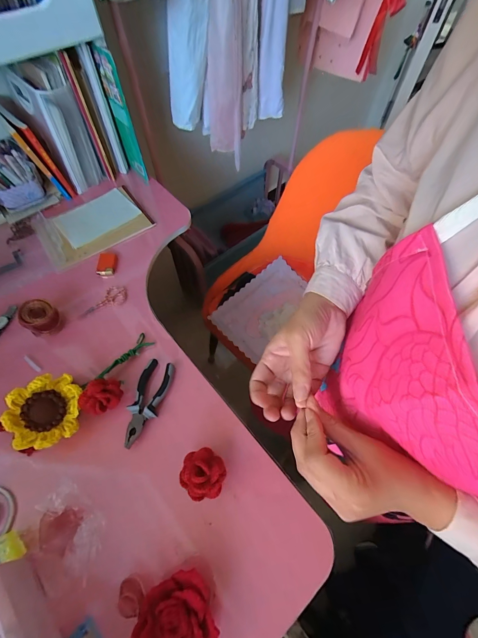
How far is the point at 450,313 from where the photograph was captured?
0.17 meters

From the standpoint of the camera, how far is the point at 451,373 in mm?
166

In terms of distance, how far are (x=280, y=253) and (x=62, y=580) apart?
0.93 metres

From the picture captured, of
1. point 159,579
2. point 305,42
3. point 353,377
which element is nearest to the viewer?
point 353,377

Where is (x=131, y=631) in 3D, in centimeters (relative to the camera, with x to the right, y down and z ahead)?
(-13.6, 39.4, 36.4)

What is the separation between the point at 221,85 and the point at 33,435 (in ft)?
3.12

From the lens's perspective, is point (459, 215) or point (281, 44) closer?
point (459, 215)

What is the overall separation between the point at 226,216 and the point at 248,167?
26.9cm

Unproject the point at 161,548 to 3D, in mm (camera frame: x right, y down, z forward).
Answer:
(-111, 332, 416)

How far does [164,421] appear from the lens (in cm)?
50.3

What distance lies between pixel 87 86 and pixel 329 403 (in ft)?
2.98

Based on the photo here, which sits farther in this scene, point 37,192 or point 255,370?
point 37,192

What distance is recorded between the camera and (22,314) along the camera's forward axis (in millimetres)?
568

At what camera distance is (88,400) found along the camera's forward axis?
18.52 inches

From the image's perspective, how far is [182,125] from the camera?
877mm

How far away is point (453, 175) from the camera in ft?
0.61

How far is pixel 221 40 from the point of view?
71.4 centimetres

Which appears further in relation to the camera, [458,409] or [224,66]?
[224,66]

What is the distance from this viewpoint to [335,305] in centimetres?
31.6

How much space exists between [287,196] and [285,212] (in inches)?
1.95

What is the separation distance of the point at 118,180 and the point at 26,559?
2.923ft

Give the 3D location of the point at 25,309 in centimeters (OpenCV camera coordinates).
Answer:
(-42.4, -1.8, 57.3)

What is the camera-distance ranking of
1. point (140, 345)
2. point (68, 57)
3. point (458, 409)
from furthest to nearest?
point (68, 57)
point (140, 345)
point (458, 409)
